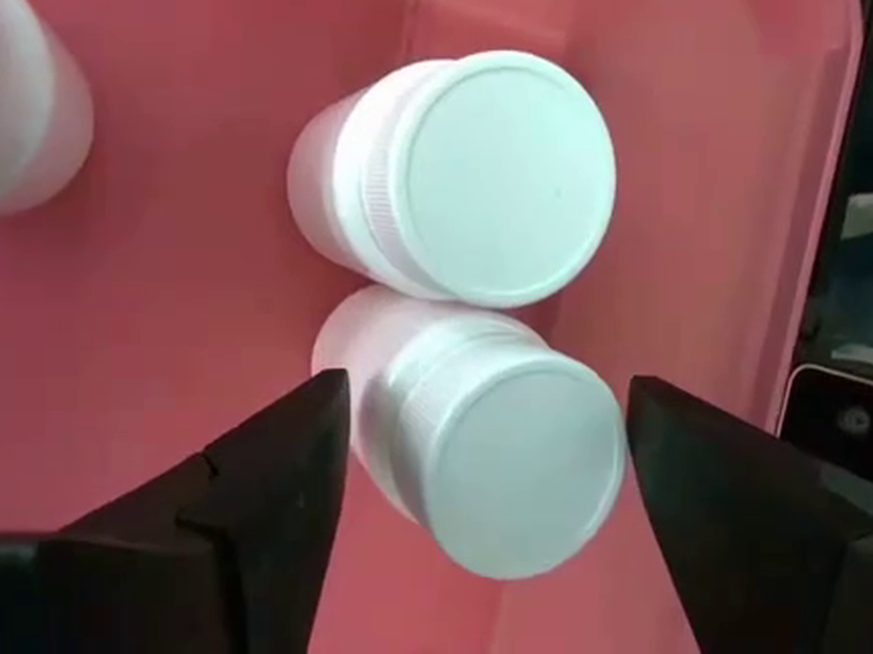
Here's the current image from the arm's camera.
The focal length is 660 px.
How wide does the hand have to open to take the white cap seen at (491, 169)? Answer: 1.3 inches
